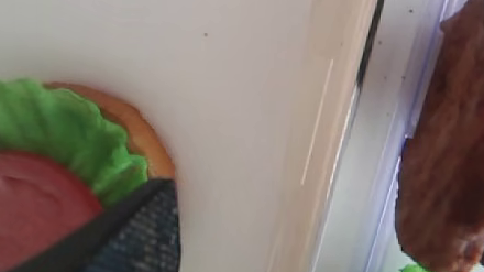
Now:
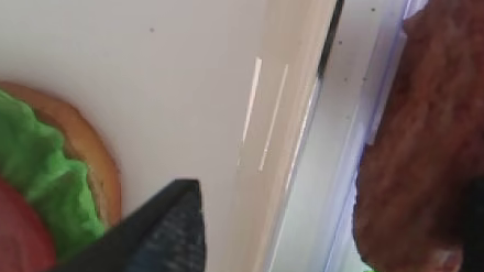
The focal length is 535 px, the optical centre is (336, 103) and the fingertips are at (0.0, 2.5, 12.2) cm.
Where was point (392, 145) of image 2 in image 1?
[430, 141]
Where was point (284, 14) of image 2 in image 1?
[327, 18]
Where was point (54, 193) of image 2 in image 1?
[117, 185]
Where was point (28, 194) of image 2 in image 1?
[93, 186]
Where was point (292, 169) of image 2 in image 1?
[336, 162]
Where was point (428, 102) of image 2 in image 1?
[459, 101]
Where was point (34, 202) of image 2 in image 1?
[99, 194]
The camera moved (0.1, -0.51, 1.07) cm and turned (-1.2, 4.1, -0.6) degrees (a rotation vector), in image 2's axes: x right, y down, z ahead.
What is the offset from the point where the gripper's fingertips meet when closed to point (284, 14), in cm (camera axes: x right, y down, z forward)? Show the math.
Match in image 1: (327, 18)
Lens distortion: small
Without the rotation = (327, 18) rotated by (1.2, -4.1, 0.6) degrees = (289, 6)
Parallax in y = 6 − 14 = -8 px, too small to triangulate
Depth by eye ≈ 19.5 cm
Right of the camera = (x − centre x) × depth / focal length = (284 − 336) × 19.5 / 535 = -1.9 cm
Down from the camera = (y − centre y) × depth / focal length = (14 − 103) × 19.5 / 535 = -3.2 cm
From the fingertips = (right, down, depth) − fingertips = (-1.9, -3.2, 19.5) − (0.0, 2.5, 12.2) = (-1.9, -5.7, 7.3) cm
If I closed now, would that point be between the fingertips? no
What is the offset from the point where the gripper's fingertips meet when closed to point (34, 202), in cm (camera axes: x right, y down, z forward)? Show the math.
Match in image 1: (99, 194)
Lens distortion: small
Without the rotation = (99, 194) rotated by (1.2, -4.1, 0.6) degrees = (52, 183)
Parallax in y = 183 − 202 = -19 px
Pixels from centre = 183 − 103 = 80 px
Depth = (focal length × move down − pixels from centre × move ahead) / parallax = (535 × (-0.51) − 80 × 1.07) / (-19) = (-272.85 − 85.6) / (-19) = -358.45 / (-19) = 18.9 cm
Right of the camera ≈ -10.5 cm
Down from the camera ≈ 3.4 cm
From the fingertips = (right, down, depth) − fingertips = (-10.5, 3.4, 18.9) − (0.0, 2.5, 12.2) = (-10.5, 0.9, 6.7) cm
If I closed now, would that point be between the fingertips? no
